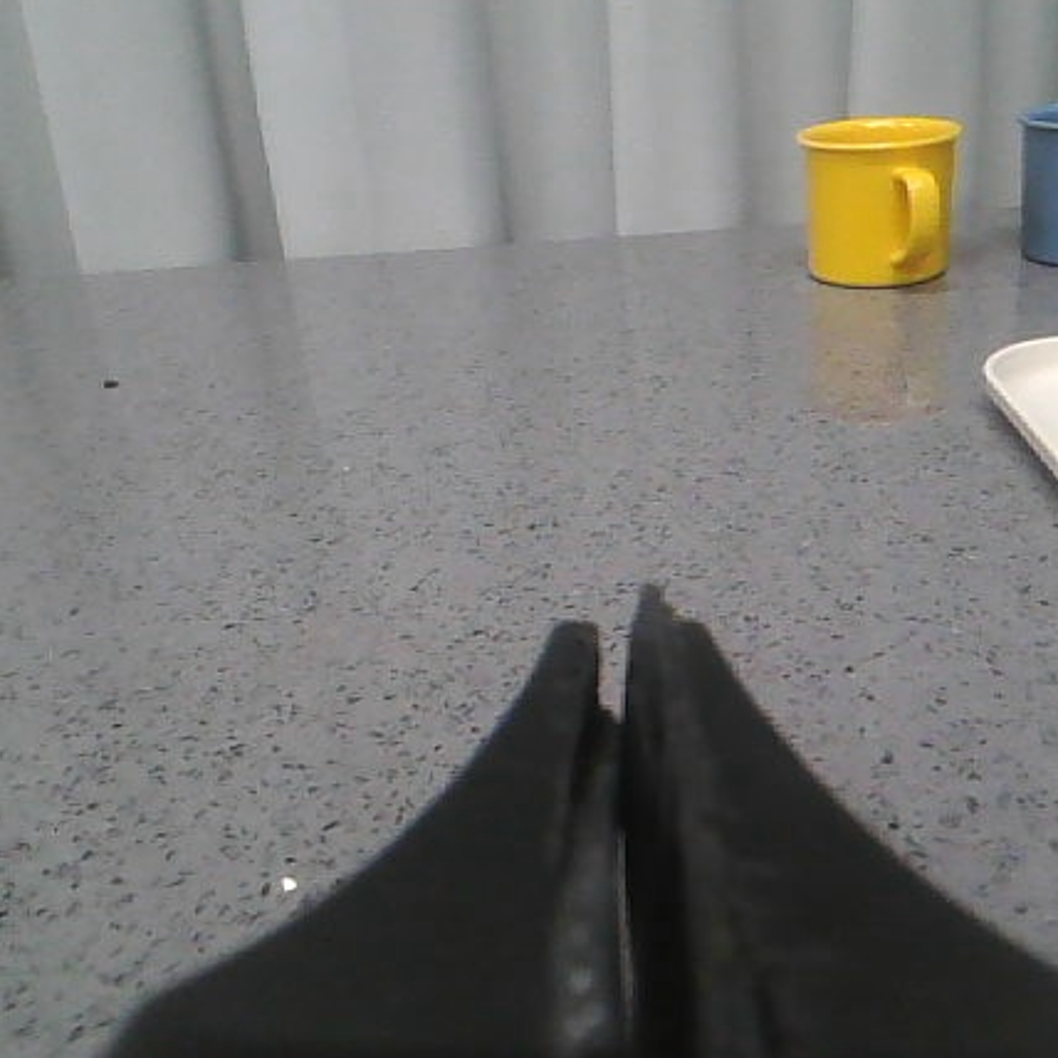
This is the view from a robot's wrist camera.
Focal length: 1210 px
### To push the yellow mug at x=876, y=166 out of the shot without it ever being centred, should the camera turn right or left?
left

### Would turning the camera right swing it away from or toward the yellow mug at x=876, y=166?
toward

